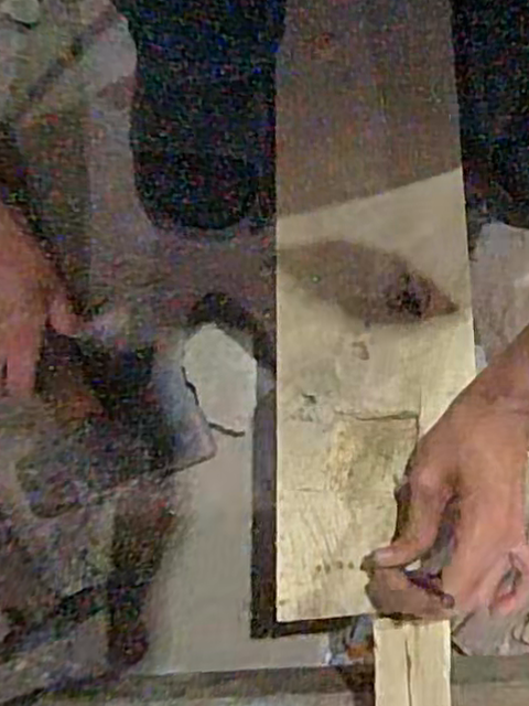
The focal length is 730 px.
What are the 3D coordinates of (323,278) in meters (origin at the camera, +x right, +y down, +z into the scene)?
(0.046, -0.053, 0.510)

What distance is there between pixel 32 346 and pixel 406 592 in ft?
1.125

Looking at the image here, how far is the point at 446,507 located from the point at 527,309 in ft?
0.844

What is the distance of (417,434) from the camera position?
489mm

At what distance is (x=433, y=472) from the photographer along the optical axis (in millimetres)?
437

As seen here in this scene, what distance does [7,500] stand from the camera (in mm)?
645

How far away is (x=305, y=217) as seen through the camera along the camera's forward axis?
519 mm

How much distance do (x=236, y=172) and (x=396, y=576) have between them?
303mm

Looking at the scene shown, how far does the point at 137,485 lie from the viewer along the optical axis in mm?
630

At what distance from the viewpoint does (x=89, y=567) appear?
2.056ft

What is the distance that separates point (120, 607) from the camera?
616 mm

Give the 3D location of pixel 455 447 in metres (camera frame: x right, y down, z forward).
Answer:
(0.117, 0.056, 0.428)

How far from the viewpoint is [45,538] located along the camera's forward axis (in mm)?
636

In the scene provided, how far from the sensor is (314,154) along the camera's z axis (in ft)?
1.696

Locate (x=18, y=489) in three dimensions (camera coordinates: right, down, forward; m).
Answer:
(-0.183, 0.104, 0.645)
